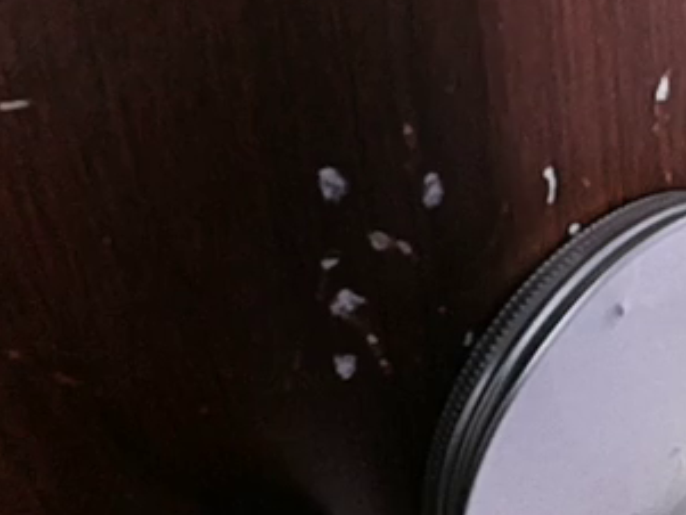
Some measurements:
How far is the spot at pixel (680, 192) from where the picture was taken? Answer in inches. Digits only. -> 4.3
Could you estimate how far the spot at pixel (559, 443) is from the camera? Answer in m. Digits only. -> 0.116
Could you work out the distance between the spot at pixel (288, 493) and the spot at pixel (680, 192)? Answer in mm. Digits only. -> 72
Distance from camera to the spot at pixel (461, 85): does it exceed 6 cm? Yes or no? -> yes
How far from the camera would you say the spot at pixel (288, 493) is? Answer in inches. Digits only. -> 3.8
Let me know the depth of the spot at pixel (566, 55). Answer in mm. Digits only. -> 94
